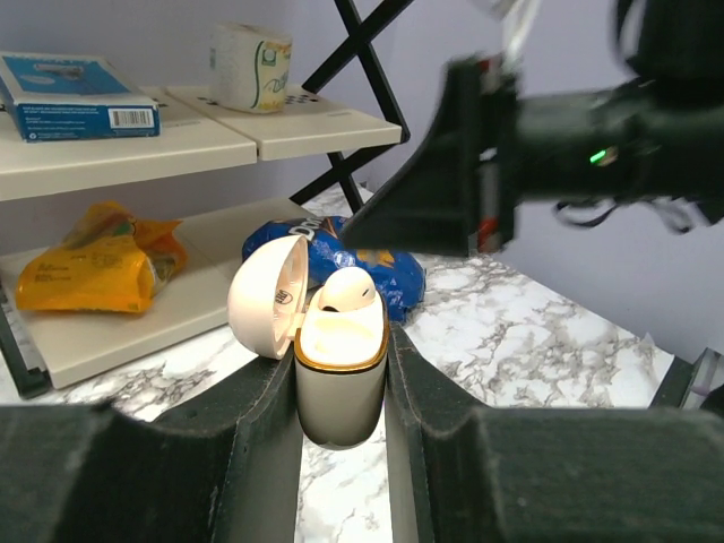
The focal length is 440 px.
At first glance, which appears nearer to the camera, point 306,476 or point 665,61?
point 665,61

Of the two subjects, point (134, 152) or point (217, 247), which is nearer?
point (134, 152)

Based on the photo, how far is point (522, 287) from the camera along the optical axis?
2.525ft

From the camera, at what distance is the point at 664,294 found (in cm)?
70.6

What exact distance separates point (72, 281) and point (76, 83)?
0.205m

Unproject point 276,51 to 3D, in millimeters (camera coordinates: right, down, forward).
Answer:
(-111, -283, 552)

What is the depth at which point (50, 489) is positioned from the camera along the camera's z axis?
32mm

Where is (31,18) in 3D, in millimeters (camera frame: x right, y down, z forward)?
(-385, -298, 507)

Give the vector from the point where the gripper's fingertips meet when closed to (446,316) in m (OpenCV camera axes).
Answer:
(0.128, 0.040, 0.515)

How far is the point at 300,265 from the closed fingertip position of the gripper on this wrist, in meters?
0.032

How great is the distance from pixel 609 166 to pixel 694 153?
3.5cm

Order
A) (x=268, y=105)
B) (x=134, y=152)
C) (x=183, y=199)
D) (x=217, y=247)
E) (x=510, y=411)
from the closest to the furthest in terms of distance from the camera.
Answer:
(x=510, y=411) < (x=134, y=152) < (x=268, y=105) < (x=217, y=247) < (x=183, y=199)

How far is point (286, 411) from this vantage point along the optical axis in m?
0.104

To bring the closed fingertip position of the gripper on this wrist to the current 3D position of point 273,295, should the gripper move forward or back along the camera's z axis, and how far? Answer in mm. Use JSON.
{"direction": "back", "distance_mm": 52}

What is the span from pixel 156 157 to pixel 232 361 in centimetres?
24.2

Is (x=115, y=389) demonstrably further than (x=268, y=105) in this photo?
No

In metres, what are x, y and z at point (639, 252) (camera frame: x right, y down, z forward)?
(0.445, -0.039, 0.711)

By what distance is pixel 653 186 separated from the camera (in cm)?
21.4

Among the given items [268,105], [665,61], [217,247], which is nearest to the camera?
[665,61]

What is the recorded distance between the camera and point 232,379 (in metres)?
0.094

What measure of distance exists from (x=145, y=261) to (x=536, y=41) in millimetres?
681

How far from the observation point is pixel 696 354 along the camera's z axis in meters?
0.702

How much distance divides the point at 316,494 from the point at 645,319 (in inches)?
24.69

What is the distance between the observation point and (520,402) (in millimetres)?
542

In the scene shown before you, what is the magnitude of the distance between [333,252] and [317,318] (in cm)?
47.4

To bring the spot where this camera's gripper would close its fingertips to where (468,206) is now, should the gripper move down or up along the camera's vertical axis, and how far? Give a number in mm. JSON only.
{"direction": "up", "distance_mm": 55}

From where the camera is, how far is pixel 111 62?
0.579 m
